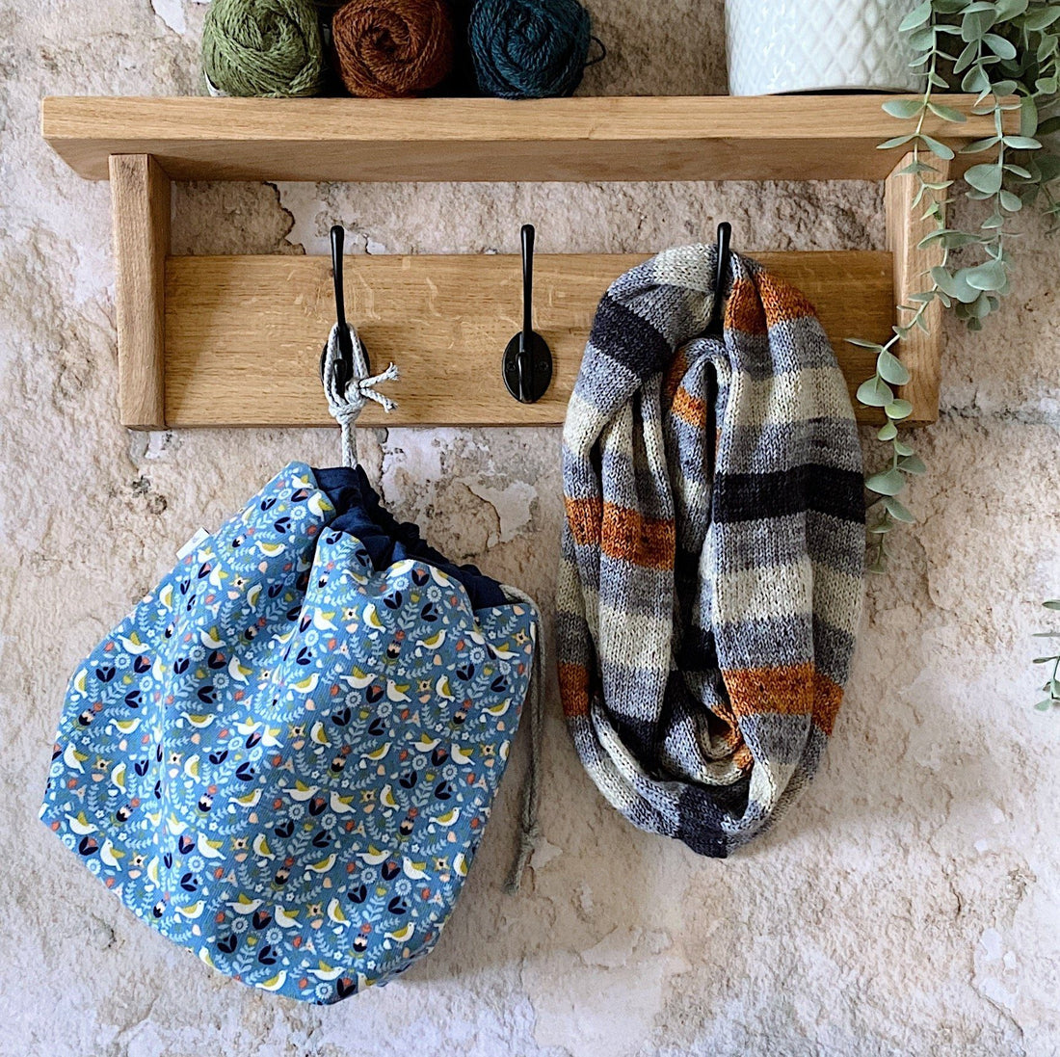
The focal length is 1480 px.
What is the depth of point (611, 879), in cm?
96.4
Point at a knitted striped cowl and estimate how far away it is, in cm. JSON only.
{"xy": [705, 551], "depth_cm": 91.4}
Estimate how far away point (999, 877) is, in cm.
96.9
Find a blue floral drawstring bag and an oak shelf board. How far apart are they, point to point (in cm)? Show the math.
Blue floral drawstring bag: at (301, 737), depth ≈ 85.0 cm
Oak shelf board: at (494, 139), depth ≈ 89.3 cm
Gap in the image plane ≈ 37.1 cm
Depth gap = 89.3 - 85.0 = 4.3 cm
Total distance = √(gap in the image plane² + depth gap²) = √(37.1² + 4.3²) = 37.3 cm
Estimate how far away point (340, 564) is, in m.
0.86
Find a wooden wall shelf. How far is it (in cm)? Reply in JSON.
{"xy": [451, 303], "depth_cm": 94.6}
